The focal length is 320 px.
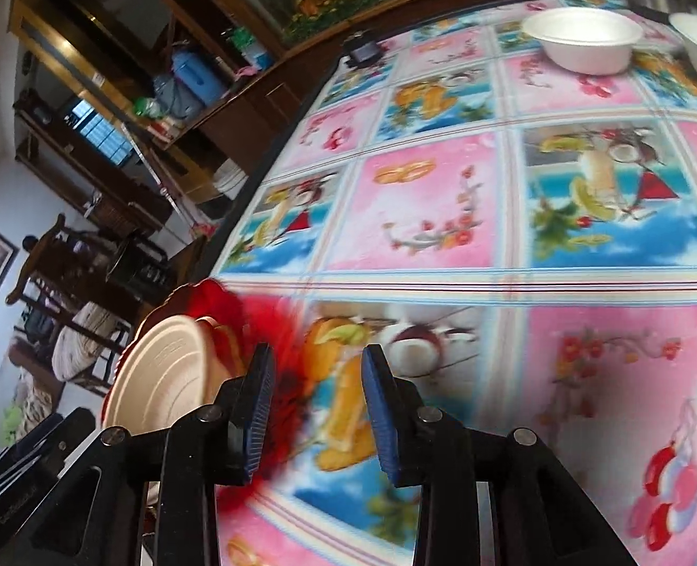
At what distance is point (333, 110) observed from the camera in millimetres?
404

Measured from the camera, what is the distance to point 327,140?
13.99 inches

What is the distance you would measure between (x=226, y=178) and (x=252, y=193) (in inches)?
62.03

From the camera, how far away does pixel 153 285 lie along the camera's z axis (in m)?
0.940

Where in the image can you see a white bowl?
[584,38]

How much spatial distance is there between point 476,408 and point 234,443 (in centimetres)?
10.7

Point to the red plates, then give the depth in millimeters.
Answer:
(215,306), 210 millimeters

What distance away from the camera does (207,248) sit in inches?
14.60

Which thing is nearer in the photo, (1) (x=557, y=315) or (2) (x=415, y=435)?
(2) (x=415, y=435)

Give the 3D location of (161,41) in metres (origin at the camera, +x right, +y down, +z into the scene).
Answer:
(-1.130, -1.536, 1.361)

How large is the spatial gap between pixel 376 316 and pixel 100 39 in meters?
2.388

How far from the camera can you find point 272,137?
1401mm

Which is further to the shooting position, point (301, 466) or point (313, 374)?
point (313, 374)

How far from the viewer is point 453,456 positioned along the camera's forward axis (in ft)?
0.214

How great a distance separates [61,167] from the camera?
2850 mm

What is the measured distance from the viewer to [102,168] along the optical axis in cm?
263.1

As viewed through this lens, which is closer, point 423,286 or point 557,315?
point 557,315

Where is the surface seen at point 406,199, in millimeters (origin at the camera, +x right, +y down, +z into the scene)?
(43, -61, 232)

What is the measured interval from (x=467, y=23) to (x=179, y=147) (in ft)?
6.216
